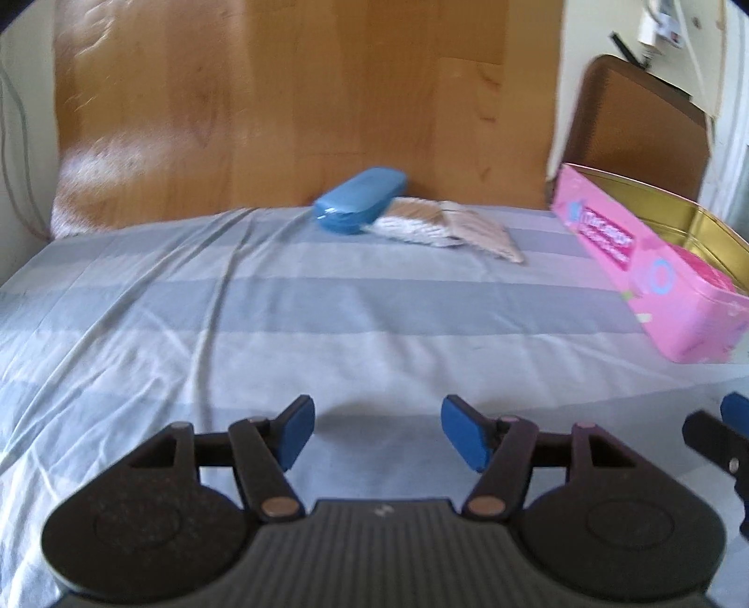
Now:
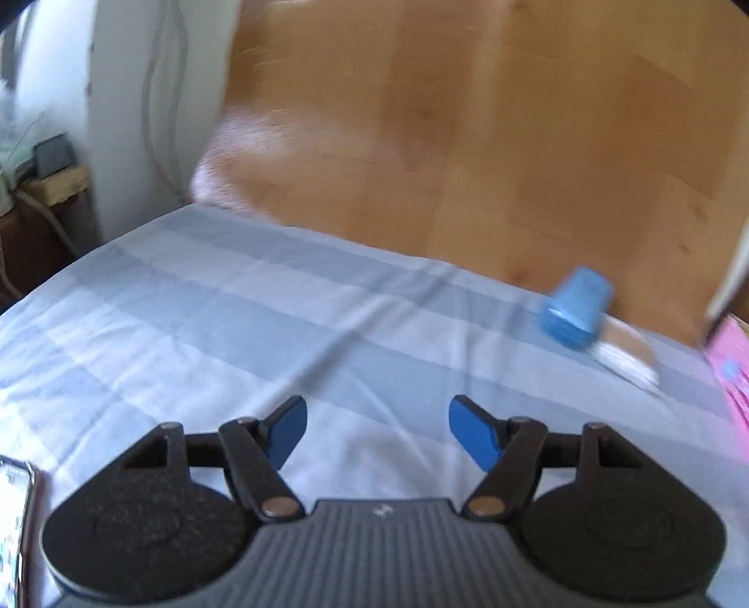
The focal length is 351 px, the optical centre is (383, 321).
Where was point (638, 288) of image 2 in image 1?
[450, 171]
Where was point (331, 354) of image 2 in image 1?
[130, 299]
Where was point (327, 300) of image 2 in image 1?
[136, 266]
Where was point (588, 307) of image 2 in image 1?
[360, 195]
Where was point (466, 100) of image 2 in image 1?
[230, 72]
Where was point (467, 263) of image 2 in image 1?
[268, 203]
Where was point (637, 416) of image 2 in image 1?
[426, 269]
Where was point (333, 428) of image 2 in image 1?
[123, 344]
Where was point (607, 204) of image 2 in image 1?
[384, 105]
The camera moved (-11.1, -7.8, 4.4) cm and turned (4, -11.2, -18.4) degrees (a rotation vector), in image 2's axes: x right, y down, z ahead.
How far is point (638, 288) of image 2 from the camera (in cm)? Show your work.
In image 1: (450, 171)
Lens distortion: too large to triangulate
Estimated depth ≈ 37.4 cm
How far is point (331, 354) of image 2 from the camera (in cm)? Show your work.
In image 1: (130, 299)
Lens distortion: too large to triangulate
Estimated depth ≈ 22.3 cm
